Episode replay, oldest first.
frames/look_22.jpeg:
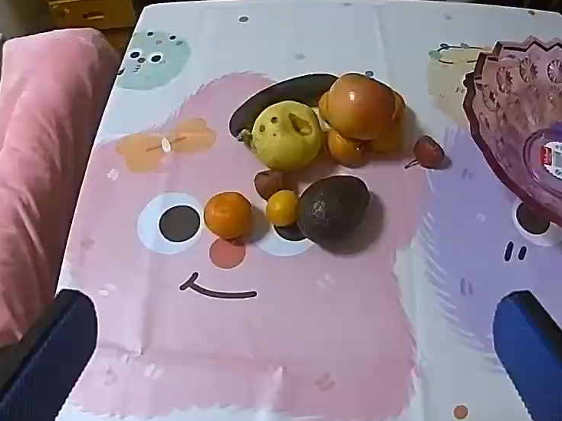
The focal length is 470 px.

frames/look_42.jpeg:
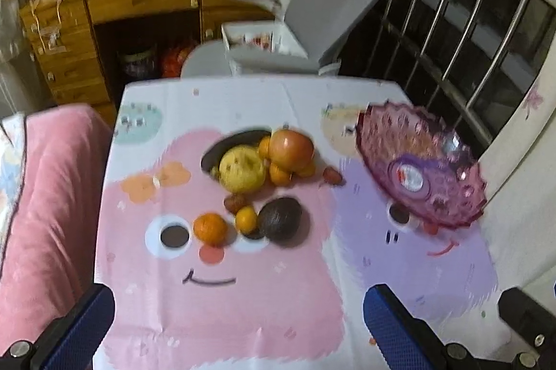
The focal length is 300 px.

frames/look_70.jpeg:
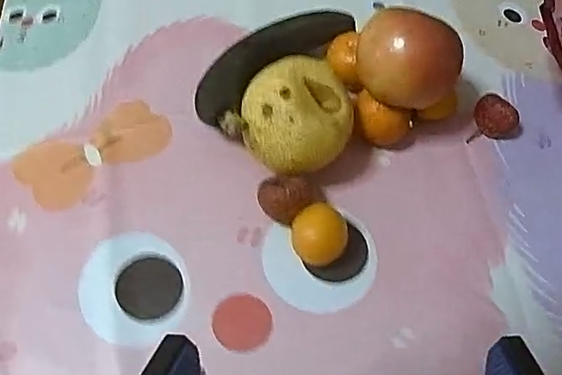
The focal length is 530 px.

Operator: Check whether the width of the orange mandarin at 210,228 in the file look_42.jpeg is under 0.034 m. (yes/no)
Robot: No
